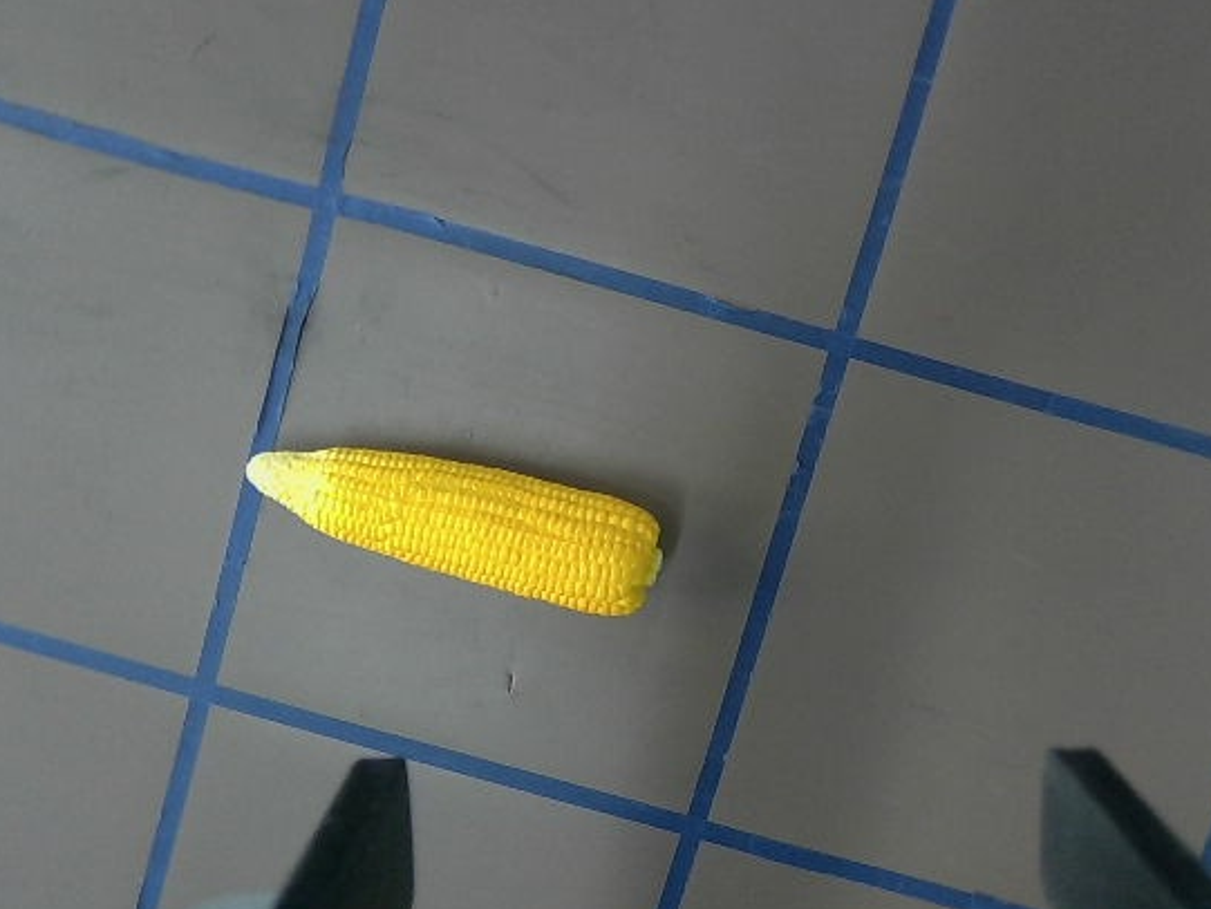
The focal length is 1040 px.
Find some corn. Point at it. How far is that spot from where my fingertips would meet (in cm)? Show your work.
Where the fingertips would meet: at (717, 778), depth ~ 16.0 cm
Corn: at (538, 538), depth ~ 43.2 cm
Forward = object depth - fingertip depth = 43.2 - 16.0 = 27.2 cm
Right of the fingertips ~ -5.5 cm
Down from the fingertips ~ -0.1 cm
Total distance = sqrt(forward**2 + right**2 + down**2) = sqrt(27.2**2 + (-5.5)**2 + (-0.1)**2) = 27.8 cm
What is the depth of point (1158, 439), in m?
0.47
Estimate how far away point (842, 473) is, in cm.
47.4
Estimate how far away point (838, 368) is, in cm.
46.9
